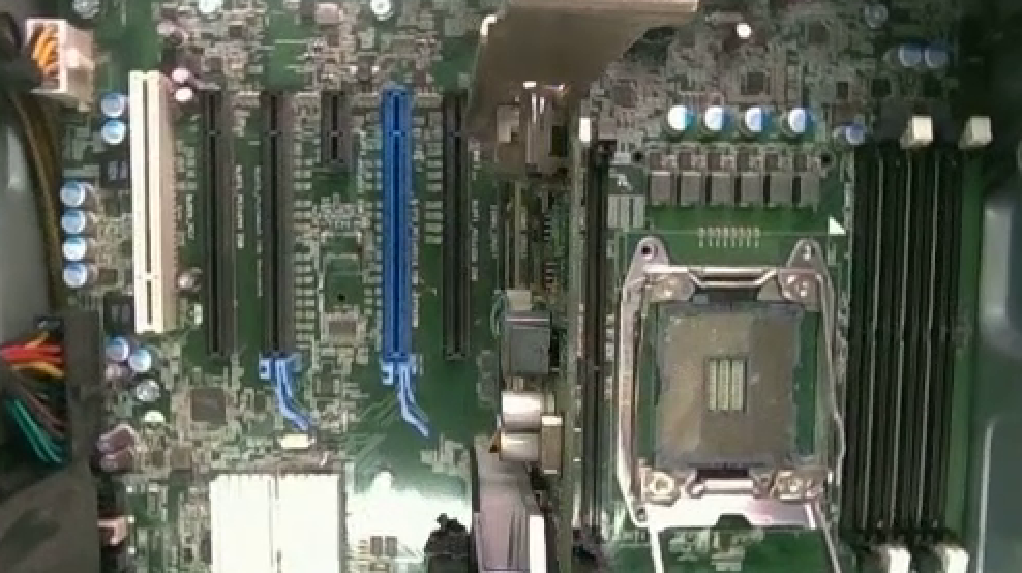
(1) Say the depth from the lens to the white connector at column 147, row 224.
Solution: Around 27.0 centimetres
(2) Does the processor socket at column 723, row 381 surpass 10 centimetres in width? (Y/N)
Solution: N
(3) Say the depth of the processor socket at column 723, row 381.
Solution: Around 28.8 centimetres
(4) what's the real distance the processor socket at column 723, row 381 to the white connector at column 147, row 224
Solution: Around 20.5 centimetres
